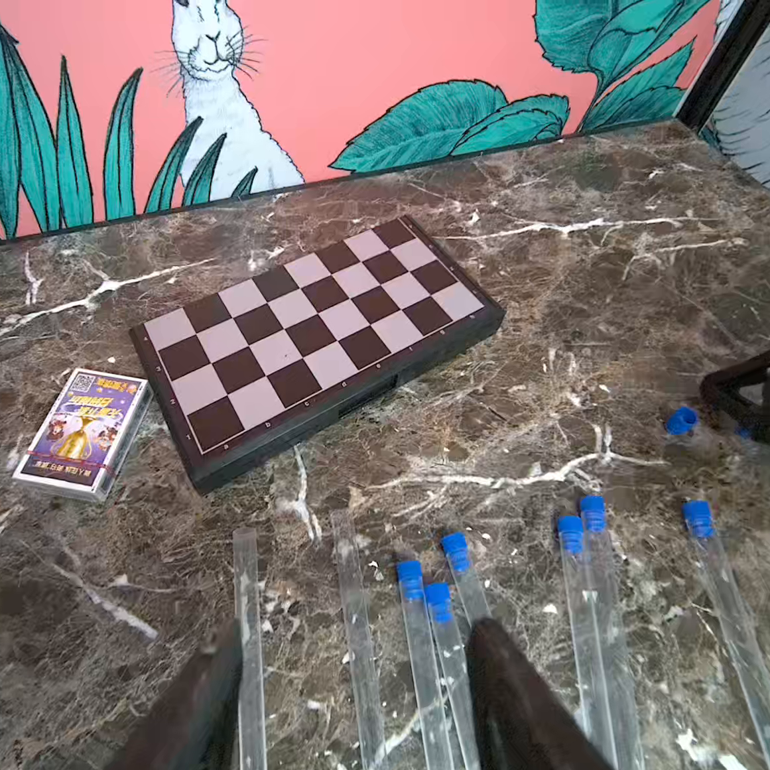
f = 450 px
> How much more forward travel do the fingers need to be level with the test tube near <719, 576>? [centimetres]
about 14.6 cm
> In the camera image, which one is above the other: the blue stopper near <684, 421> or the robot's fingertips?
the blue stopper near <684, 421>
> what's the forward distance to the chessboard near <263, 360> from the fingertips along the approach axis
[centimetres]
about 25.7 cm
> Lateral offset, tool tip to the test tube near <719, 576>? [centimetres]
24.5 cm to the right
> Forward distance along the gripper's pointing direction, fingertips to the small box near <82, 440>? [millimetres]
about 206 mm
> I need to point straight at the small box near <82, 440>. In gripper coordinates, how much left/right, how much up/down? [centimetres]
19.0 cm to the left, 8.9 cm down
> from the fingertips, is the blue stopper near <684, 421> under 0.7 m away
yes
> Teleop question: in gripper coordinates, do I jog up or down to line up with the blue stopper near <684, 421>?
down
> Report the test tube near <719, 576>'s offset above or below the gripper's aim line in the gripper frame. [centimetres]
15.0 cm down
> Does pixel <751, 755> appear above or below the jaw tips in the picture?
below
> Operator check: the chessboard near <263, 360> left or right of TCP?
left
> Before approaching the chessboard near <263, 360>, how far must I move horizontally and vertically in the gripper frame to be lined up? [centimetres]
6.6 cm to the left, 5.3 cm down
